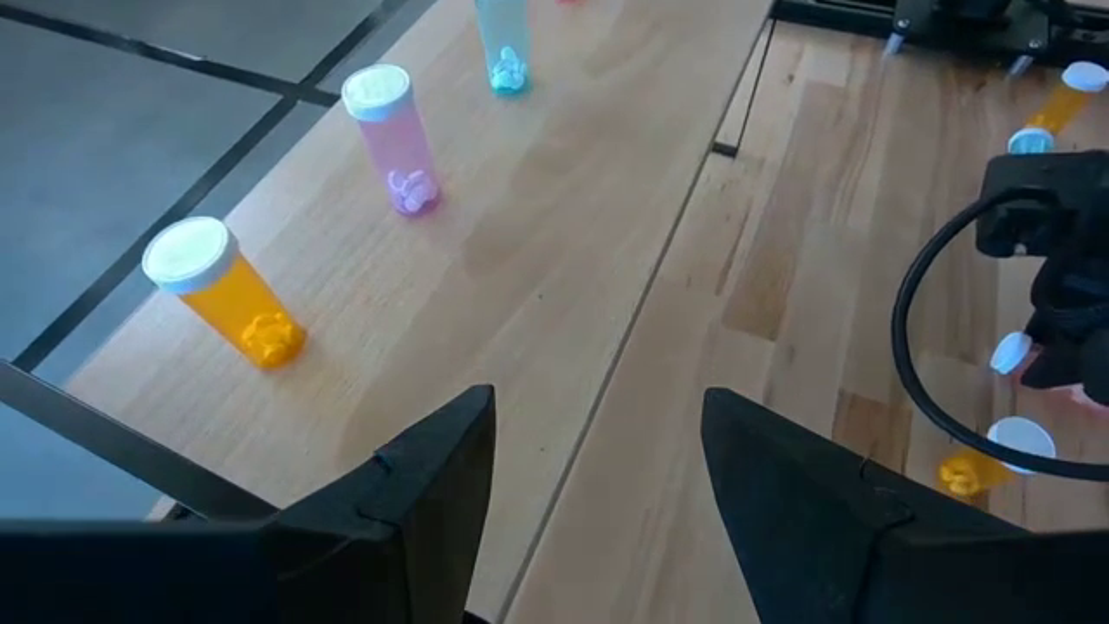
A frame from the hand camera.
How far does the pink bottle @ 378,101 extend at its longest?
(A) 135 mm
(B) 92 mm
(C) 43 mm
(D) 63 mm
(D)
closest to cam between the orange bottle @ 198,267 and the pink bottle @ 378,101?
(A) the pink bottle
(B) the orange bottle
(B)
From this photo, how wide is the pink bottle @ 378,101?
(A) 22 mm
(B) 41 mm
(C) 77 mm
(A)
